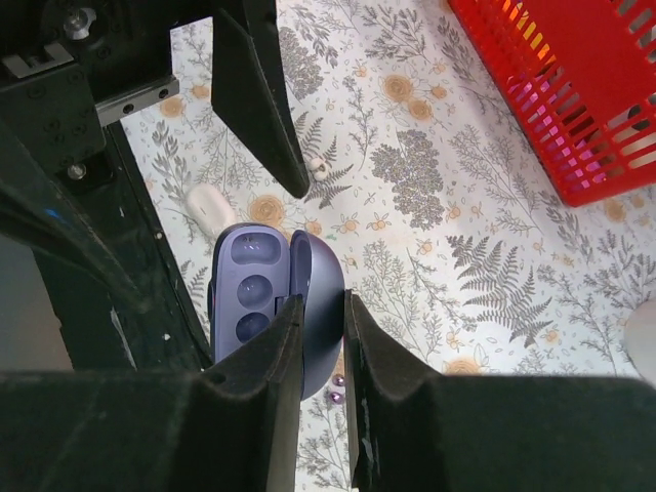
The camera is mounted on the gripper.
Can you measure point (595, 144) to point (289, 25)? Answer in m. -> Approximately 0.40 m
Checking: how far is point (349, 232) from my camera right now? Answer in m. -> Approximately 0.47 m
How far are point (349, 232) and point (525, 33) from each other? Answer in m. -> Approximately 0.30 m
So how far is point (200, 195) from point (115, 394)? Answer in m. -> Approximately 0.43 m
Point (289, 25) — depth? Answer in m. -> Approximately 0.53 m
Let me know the depth of point (596, 117). Answer in m. -> Approximately 0.41 m
What's the depth to point (115, 394)? Answer in m. -> Approximately 0.03 m
